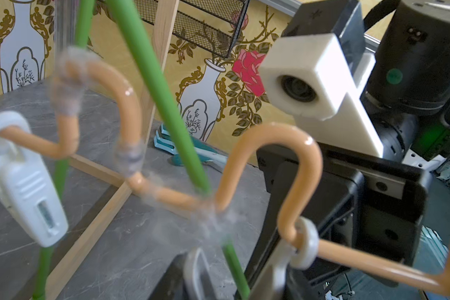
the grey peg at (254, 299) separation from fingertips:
1.5 cm
